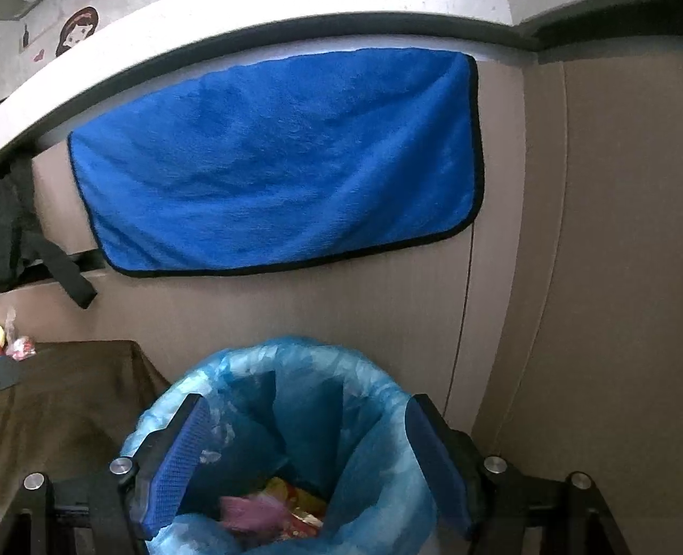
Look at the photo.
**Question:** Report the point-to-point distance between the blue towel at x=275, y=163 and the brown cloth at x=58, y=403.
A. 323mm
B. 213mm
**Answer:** A

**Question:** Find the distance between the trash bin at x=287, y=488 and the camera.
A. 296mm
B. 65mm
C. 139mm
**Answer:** A

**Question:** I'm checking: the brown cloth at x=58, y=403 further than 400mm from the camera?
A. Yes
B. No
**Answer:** B

